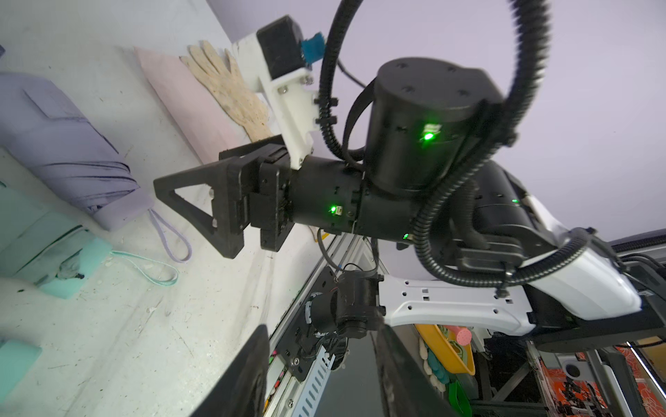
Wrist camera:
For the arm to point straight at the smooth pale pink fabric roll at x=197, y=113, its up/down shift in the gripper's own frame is 4.3 centimetres up.
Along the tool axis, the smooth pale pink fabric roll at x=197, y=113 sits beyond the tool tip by 31.9 centimetres.
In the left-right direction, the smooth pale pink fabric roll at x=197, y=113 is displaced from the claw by 20.0 centimetres left.
